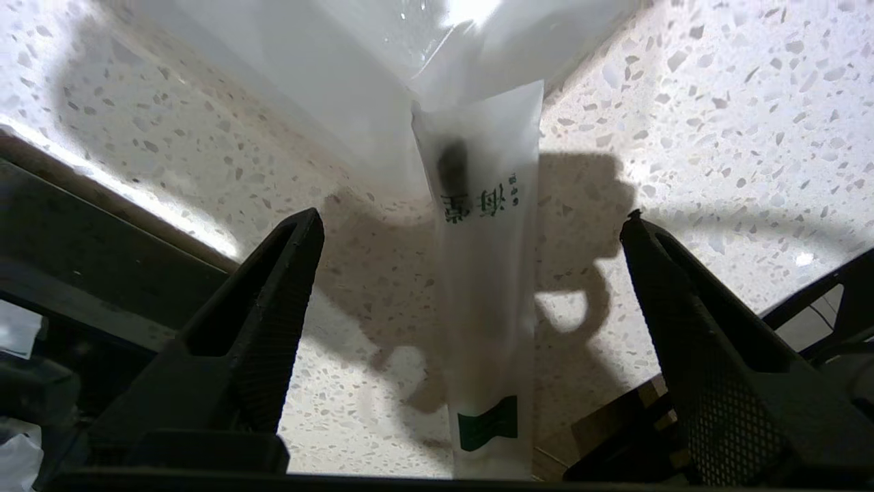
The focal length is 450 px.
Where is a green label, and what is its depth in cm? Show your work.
Location: (493, 424)
Endpoints: (460, 432), (516, 415)
Size in pixels = √((516 − 460)² + (432 − 415)²) = 59 px
True size ≈ 2.6 cm
Distance = focal length × true size ÷ size in pixels = 450 × 2.6 ÷ 59 = 19.8 cm
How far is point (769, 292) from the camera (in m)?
0.170
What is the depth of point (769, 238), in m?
0.156
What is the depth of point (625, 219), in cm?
15.0
